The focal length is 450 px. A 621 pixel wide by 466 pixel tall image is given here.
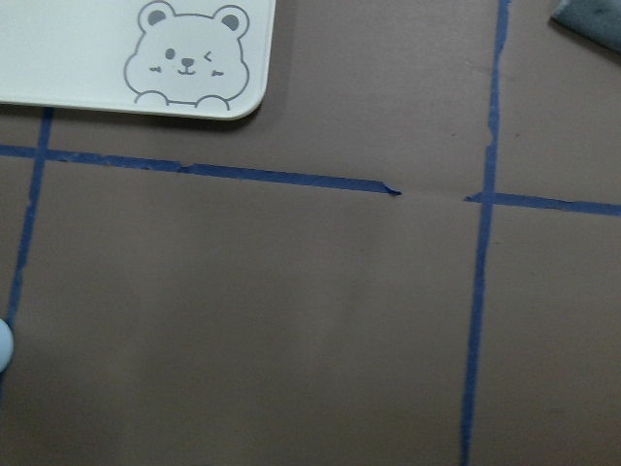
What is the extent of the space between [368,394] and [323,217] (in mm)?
152

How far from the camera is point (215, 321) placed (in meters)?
0.382

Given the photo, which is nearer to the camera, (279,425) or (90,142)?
(279,425)

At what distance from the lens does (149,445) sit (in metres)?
0.373

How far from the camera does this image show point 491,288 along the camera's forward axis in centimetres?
37.8

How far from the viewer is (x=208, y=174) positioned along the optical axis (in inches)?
15.51

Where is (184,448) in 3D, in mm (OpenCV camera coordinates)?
(-105, 180, 372)

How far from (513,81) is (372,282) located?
21.7cm

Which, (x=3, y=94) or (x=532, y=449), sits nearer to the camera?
(x=532, y=449)

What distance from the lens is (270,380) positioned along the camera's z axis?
1.233 ft

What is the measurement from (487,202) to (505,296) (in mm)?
81

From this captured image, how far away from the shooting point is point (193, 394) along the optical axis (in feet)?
1.234

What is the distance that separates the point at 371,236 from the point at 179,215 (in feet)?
0.551

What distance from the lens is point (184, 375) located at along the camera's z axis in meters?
0.378

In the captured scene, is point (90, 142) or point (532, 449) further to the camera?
point (90, 142)

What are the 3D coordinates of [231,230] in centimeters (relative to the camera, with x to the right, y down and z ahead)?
(-7.0, -0.1, 38.9)

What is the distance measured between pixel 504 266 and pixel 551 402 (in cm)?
11.7

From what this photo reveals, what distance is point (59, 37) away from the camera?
40.9 cm

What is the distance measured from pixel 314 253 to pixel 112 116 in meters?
0.219

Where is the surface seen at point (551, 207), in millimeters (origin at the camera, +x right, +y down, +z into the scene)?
(205, -21, 383)

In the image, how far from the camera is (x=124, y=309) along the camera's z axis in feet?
1.262
